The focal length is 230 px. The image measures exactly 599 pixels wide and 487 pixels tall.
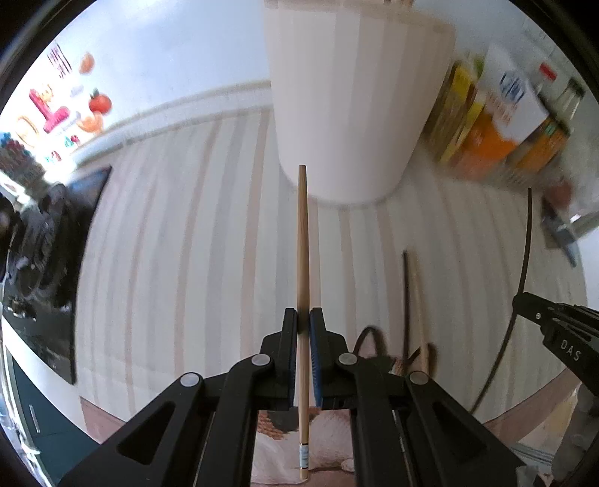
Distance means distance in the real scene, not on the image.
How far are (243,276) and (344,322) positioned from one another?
11.3 cm

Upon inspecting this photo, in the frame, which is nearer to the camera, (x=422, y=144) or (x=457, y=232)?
(x=457, y=232)

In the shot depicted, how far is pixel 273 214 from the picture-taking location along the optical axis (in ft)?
0.823

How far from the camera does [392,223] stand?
0.243 m

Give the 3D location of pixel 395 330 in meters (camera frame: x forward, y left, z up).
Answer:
(0.208, -0.094, -0.076)

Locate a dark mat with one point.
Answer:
(64,262)

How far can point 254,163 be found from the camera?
0.898ft

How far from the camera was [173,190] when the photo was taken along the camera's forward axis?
26.9 cm

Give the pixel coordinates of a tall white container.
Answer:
(348,105)

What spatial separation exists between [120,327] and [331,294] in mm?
268

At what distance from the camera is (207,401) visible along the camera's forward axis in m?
0.062

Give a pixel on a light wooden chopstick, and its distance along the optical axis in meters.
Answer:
(302, 240), 0.128 meters

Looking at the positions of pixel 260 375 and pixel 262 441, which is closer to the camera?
pixel 260 375

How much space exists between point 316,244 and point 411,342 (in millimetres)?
143

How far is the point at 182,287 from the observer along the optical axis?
0.230 metres

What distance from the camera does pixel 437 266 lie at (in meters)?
0.226

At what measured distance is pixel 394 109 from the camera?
0.457 feet

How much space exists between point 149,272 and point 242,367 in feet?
0.764

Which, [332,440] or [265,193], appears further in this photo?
[265,193]

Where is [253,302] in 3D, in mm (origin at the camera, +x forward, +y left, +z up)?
(224, 49, -48)
